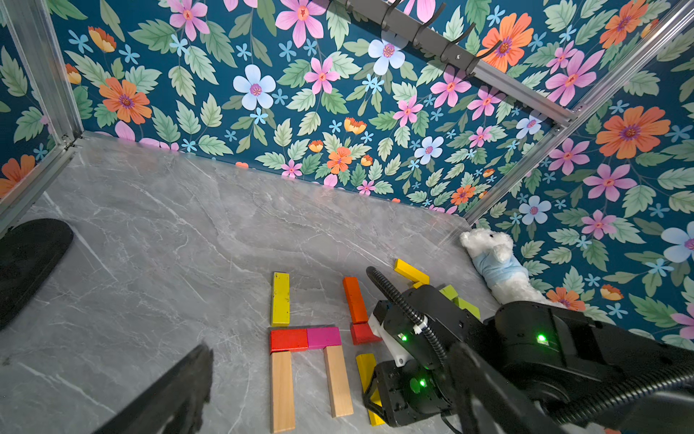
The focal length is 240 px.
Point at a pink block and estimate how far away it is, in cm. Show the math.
Pixel: (324, 336)
Edges: (307, 339), (340, 336)
Span in pixels = √((340 − 307)² + (339 − 336)²) = 33 px
Physical span ≈ 5.7 cm
Depth = focal length × physical span ÷ span in pixels = 240 × 5.7 ÷ 33 = 41.5 cm
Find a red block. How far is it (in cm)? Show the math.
Pixel: (290, 339)
Edges: (270, 341), (307, 340)
Span in pixels = √((307 − 270)² + (341 − 340)²) = 37 px
Physical span ≈ 5.8 cm
Depth = focal length × physical span ÷ span in pixels = 240 × 5.8 ÷ 37 = 37.6 cm
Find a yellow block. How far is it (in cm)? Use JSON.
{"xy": [280, 286], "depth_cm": 43.9}
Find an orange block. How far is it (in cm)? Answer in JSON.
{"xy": [358, 309], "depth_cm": 47.5}
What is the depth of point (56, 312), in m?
0.312
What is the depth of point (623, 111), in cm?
59.0
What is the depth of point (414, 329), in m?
0.245
